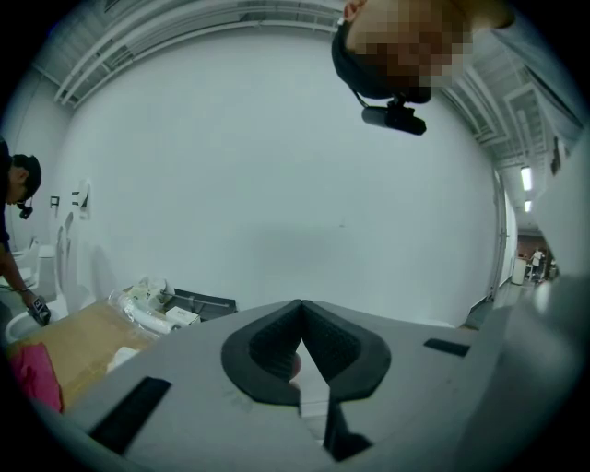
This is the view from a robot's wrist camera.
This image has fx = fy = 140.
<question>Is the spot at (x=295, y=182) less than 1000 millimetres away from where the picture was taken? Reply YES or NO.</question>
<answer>YES</answer>
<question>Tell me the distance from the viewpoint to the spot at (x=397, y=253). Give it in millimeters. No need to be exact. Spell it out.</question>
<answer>five hundred sixty-seven millimetres</answer>
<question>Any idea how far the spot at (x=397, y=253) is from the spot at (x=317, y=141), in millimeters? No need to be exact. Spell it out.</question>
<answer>six hundred twenty-one millimetres</answer>
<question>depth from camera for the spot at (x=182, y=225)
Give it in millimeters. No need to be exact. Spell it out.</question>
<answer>four hundred fifty-three millimetres</answer>
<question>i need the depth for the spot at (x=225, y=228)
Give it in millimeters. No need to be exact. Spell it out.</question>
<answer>four hundred seventy-five millimetres</answer>
